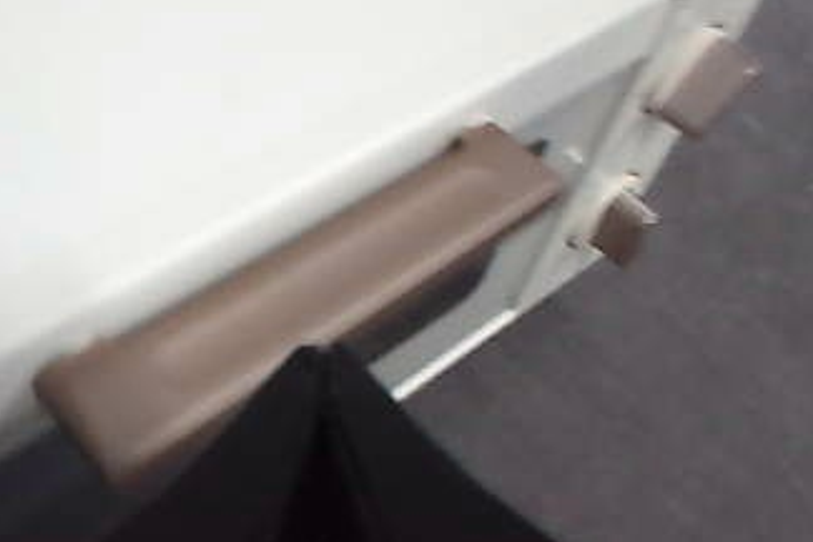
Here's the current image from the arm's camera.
Along the viewing direction, how far away is the handle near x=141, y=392? [centimeters] 22.1cm
How far sideways must you move the gripper to be aligned with the handle? [centimeters] 3.6cm left
